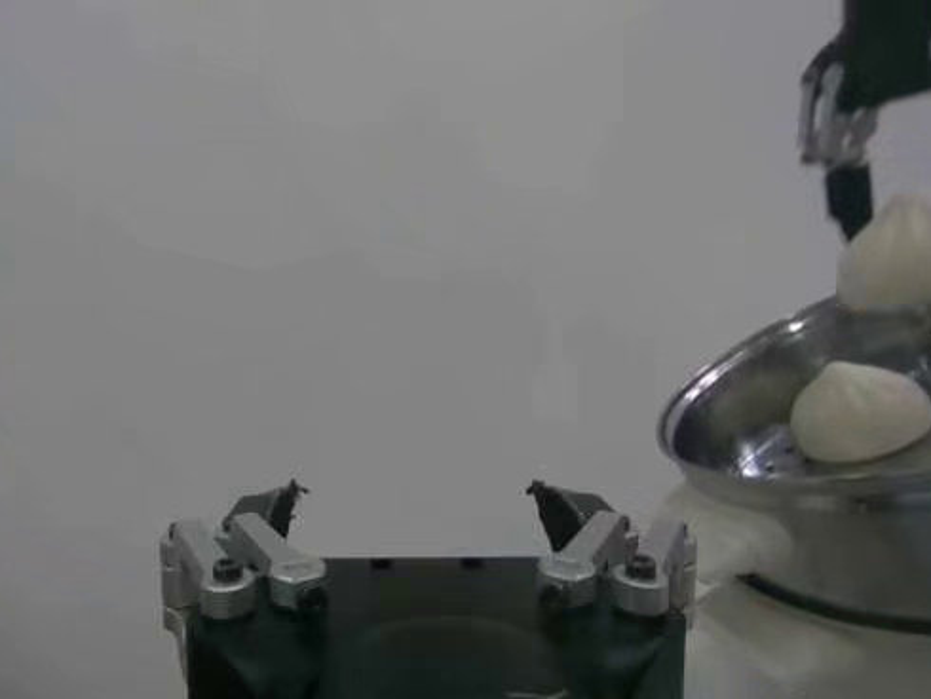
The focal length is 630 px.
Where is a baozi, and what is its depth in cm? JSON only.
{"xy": [863, 413], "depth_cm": 37.7}
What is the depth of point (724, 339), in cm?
62.1
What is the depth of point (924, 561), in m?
0.245
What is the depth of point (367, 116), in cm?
58.7
